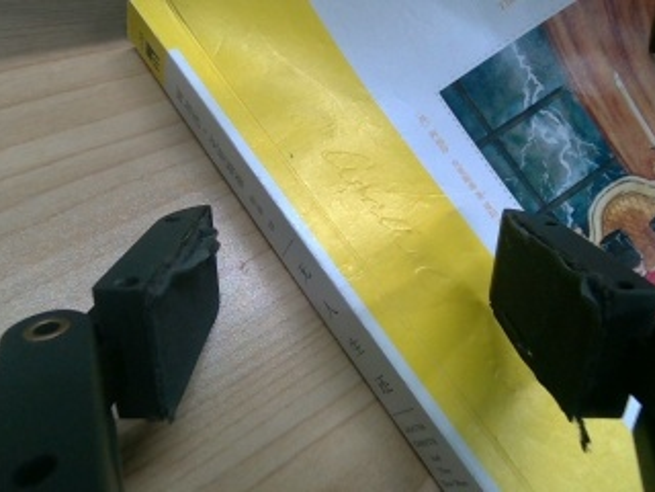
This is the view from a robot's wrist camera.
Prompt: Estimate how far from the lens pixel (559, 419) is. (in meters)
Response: 0.103 meters.

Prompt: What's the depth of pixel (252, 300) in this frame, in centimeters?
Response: I'd estimate 11.0 centimeters.

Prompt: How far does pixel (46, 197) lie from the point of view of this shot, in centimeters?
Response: Close to 10.4 centimeters.

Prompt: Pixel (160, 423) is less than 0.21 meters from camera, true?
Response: Yes

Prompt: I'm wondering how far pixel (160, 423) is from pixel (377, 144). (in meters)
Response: That's roughly 0.087 meters.

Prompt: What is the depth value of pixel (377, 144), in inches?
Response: About 4.9 inches.

